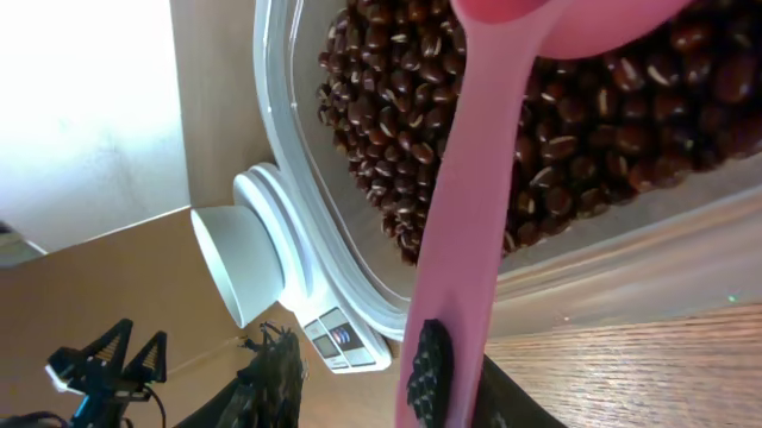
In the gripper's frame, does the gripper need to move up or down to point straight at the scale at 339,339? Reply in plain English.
Move the gripper down.
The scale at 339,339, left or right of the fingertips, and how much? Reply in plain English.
About 1.4 inches left, I think.
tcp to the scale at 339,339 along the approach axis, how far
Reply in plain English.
Still 7.9 inches.
